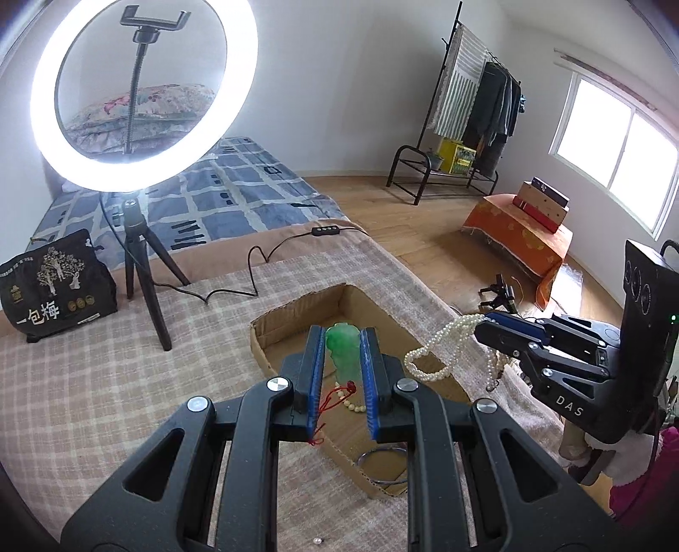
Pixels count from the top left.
Q1. Find the distance between the spot at (378, 230) and the spot at (398, 343). (Unit: feet) Digits only.
A1. 3.5

Q2. I want to know how far the spot at (440, 124) is from the camera. (Unit: feet) Digits only.
A2. 5.2

Q3. how far between the spot at (440, 124) and the spot at (235, 186)
(Unit: feet) Digits only.
A3. 5.1

Q4. The spot at (398, 343) and the spot at (352, 424): which one is nearer to the camera?
A4. spot at (352, 424)

Q5. Find the distance between the spot at (498, 171) and the spot at (412, 65). (Unit: feet) Digits only.
A5. 5.5

Q6. In this photo, does the spot at (378, 230) lie less than 2 feet from the point the shot was taken from? Answer yes or no.
A6. no

